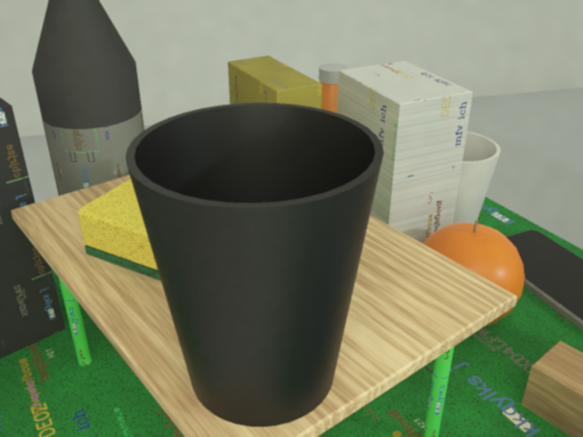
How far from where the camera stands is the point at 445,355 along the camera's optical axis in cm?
34.9

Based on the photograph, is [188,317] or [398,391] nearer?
[188,317]

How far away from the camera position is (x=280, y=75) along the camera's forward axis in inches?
19.54

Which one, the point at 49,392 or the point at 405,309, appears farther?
the point at 49,392

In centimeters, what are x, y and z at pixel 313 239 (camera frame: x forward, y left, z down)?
(19.4, -0.7, 0.7)

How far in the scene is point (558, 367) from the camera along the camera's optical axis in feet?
1.308

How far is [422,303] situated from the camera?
1.035 feet

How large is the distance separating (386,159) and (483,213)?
0.700 feet

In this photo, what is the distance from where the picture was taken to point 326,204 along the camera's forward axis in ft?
0.615

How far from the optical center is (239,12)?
3066mm

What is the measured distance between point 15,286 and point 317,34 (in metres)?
2.974

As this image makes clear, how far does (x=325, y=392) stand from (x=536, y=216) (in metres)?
2.363

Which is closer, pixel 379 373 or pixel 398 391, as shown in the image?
pixel 379 373

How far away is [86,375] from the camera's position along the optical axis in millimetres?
443

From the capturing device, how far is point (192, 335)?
226 mm

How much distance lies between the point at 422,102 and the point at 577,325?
8.55 inches

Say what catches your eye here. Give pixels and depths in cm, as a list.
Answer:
- cup (257, 259): 19.2 cm

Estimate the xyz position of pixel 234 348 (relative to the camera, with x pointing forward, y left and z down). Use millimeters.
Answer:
(219, 20, 46)
